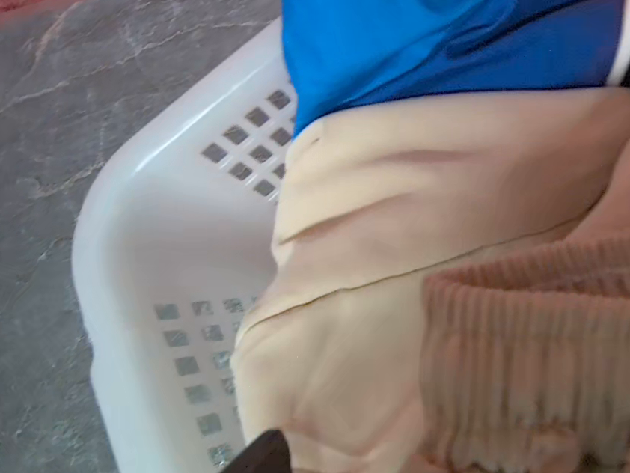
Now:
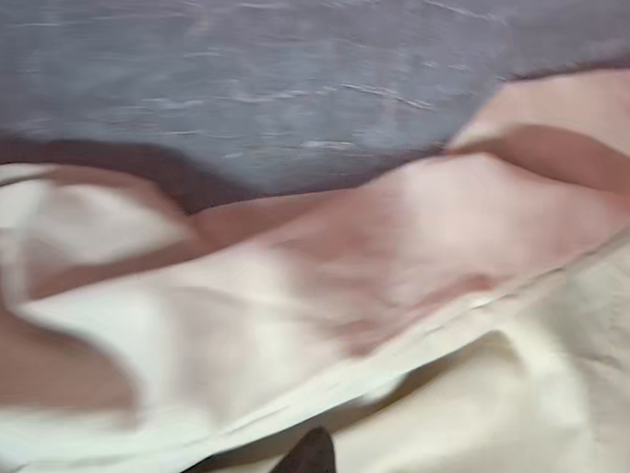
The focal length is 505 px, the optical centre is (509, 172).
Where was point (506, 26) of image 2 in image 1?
hidden
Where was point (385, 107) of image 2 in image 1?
hidden
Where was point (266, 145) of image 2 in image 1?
hidden
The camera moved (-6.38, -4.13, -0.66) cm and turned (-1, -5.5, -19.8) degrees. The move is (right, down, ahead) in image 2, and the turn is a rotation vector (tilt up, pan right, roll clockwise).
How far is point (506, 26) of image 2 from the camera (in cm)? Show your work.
Match in image 1: hidden, so can't triangulate
Estimated depth: about 34.0 cm
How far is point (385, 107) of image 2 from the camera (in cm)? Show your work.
Match in image 1: hidden, so can't triangulate
Estimated depth: about 33.1 cm
